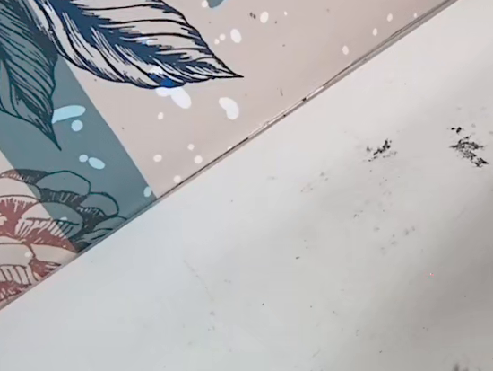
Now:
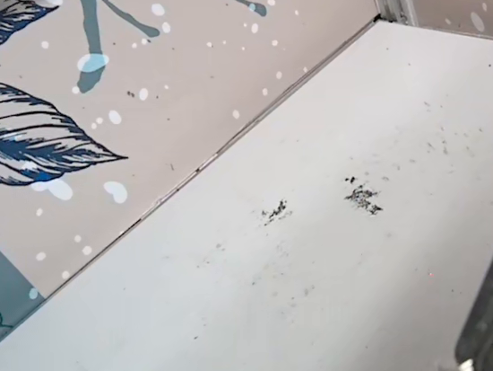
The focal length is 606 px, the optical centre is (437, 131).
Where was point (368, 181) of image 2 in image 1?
[475, 133]
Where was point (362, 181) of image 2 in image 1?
[468, 133]
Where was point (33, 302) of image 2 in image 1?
[147, 199]
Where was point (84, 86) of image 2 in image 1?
[212, 2]
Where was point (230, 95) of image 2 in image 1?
[342, 30]
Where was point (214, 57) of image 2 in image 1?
out of view
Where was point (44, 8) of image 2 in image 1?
out of view
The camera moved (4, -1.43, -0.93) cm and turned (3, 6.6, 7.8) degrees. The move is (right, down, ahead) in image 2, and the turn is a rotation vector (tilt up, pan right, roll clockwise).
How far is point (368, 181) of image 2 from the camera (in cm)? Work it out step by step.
Match in image 1: (475, 133)
Lens distortion: small
Corrected for the turn = (475, 133) rotated by (-3, -6.6, -7.8) degrees = (407, 164)
Disparity in x = 407 − 368 = 39 px
Pixels from centre = 407 − 437 = -30 px
Depth = (focal length × move right − pixels from centre × move ahead) ÷ disparity = (606 × 4 − (-30) × (-0.93)) ÷ 39 = (2424 − 27.9) ÷ 39 = 2396.1 ÷ 39 = 61.4 cm
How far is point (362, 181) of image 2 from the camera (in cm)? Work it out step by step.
Match in image 1: (468, 133)
Lens distortion: small
Corrected for the turn = (468, 133) rotated by (-3, -6.6, -7.8) degrees = (400, 165)
Disparity in x = 400 − 362 = 38 px
Pixels from centre = 400 − 437 = -37 px
Depth = (focal length × move right − pixels from centre × move ahead) ÷ disparity = (606 × 4 − (-37) × (-0.93)) ÷ 38 = (2424 − 34.41) ÷ 38 = 2389.59 ÷ 38 = 62.9 cm
